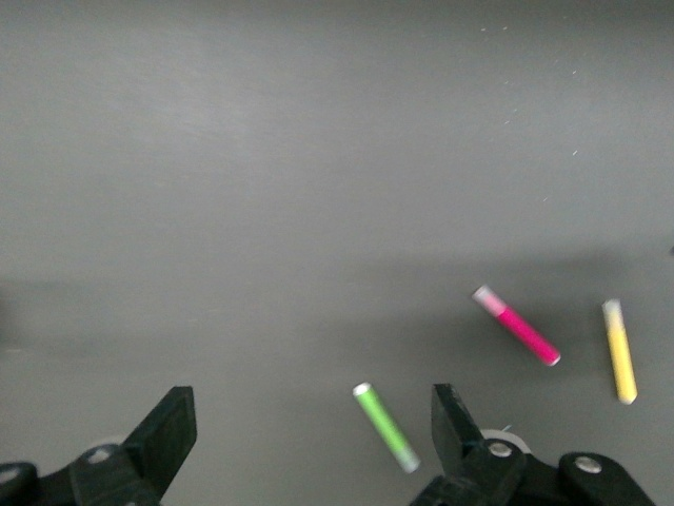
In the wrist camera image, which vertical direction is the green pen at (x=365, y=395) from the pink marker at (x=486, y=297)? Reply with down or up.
Down.
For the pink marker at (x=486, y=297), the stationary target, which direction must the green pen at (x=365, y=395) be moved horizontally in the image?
Right.
